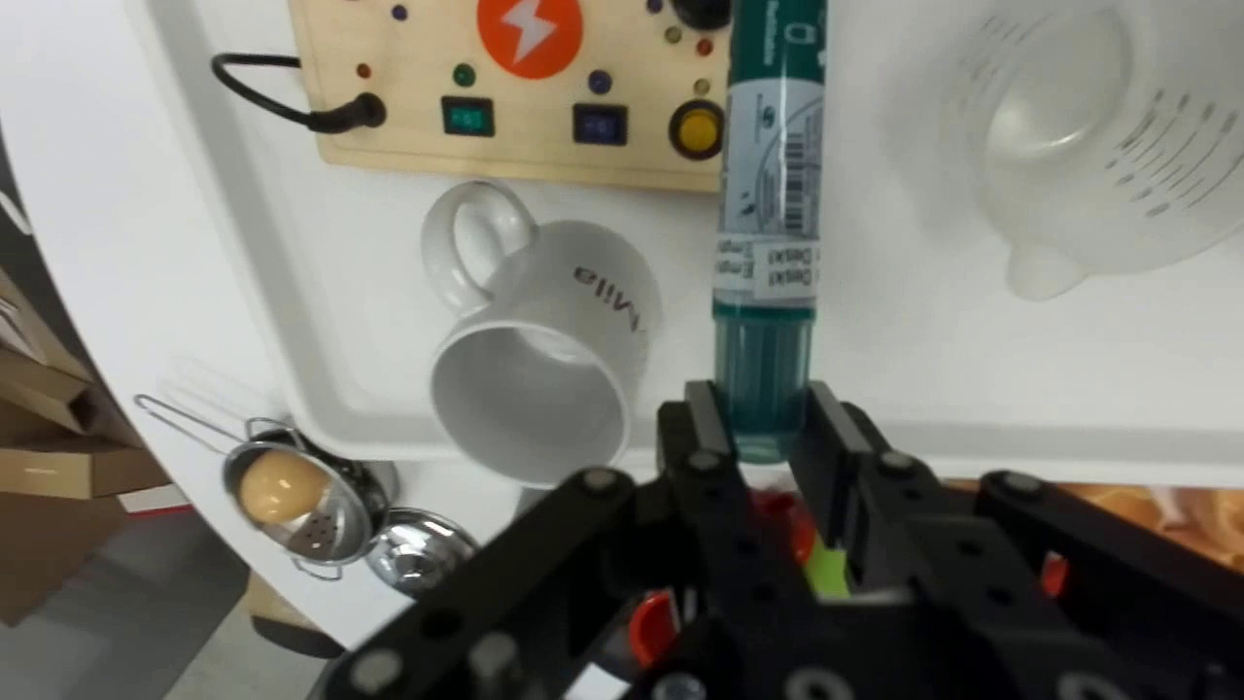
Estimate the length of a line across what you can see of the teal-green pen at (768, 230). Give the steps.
Real size ~ 2.2 cm
Edge pixels: (718, 227), (819, 234)
Apparent size = sqrt((819 - 718)**2 + (234 - 227)**2) = 101 px
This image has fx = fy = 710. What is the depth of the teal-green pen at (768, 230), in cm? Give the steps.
Depth = focal length * real size / apparent size = 710 * 2.2 / 101 = 15.5 cm
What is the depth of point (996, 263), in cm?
31.1
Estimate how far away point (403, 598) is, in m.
0.524
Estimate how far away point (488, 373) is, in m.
0.316
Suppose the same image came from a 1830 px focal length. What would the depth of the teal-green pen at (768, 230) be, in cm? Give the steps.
Depth = focal length * real size / apparent size = 1830 * 2.2 / 101 = 39.9 cm
